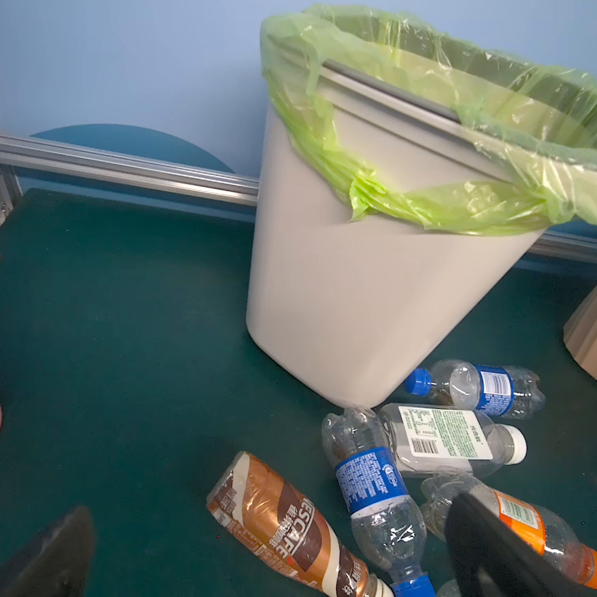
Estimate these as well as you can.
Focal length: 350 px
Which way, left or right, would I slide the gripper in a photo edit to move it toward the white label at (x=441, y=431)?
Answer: right
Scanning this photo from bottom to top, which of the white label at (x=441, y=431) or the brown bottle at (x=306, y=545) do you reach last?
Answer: the white label
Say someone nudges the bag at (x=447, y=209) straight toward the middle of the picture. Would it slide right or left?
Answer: left
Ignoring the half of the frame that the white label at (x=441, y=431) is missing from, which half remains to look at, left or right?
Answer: right
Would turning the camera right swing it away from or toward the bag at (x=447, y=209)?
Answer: toward
